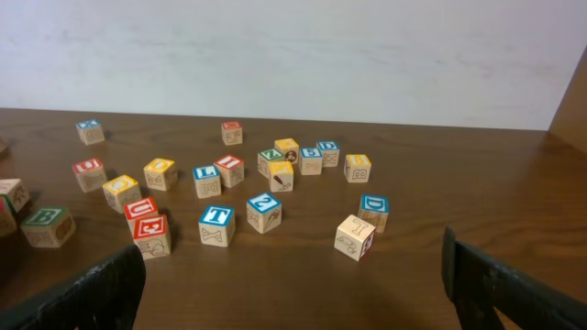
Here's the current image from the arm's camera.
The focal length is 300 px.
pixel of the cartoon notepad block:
not in this picture
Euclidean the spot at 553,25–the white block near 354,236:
58.9 centimeters
